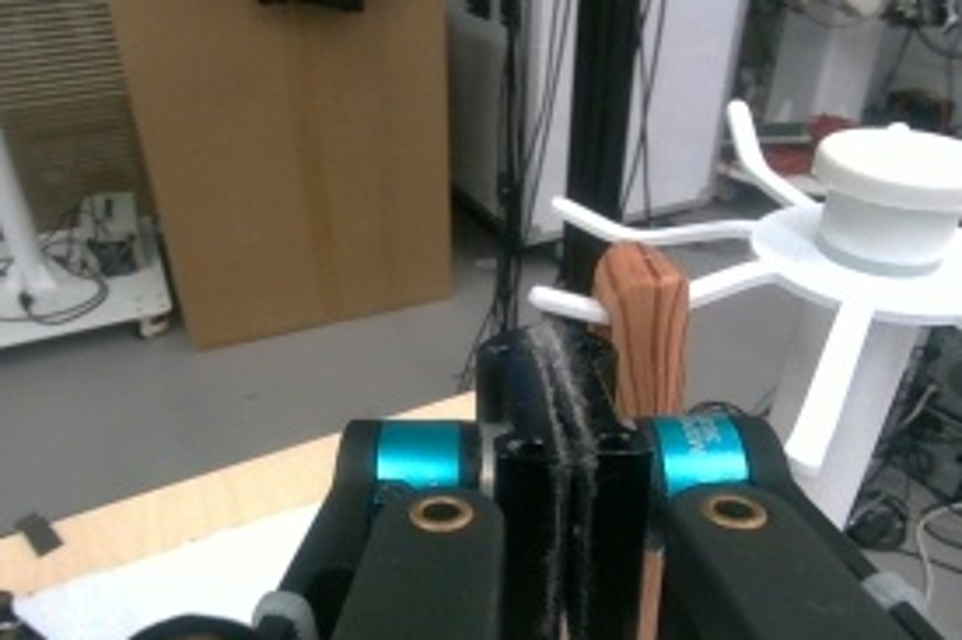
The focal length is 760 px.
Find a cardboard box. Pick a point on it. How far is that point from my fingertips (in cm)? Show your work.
Where the fingertips would meet: at (523, 406), depth ≈ 11.2 cm
Cardboard box: at (288, 92), depth ≈ 171.3 cm
Forward = object depth − fingertip depth = 171.3 − 11.2 = 160.1 cm
Right of the fingertips ≈ -40.3 cm
Down from the fingertips ≈ -61.4 cm
Total distance = √(forward² + right² + down²) = √(160.1² + (-40.3)² + (-61.4)²) = 176.1 cm
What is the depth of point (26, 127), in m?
2.172
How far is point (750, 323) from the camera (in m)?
2.071
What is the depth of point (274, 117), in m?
1.732
